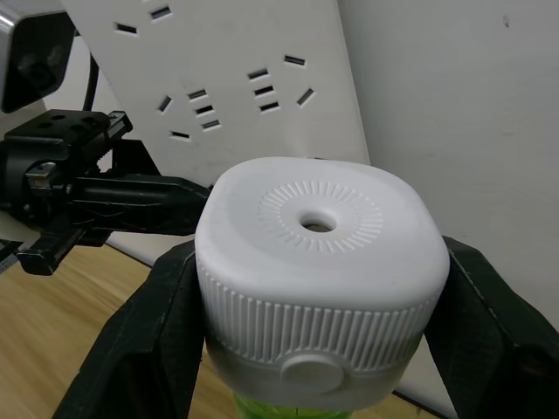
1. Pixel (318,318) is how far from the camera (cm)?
roughly 6.4 cm
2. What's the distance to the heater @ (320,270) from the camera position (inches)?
roughly 2.6 in
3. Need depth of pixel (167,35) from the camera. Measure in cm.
roughly 11.0 cm
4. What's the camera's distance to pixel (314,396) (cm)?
roughly 7.7 cm
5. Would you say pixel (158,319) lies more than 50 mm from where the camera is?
yes
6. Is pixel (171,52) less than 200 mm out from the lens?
yes
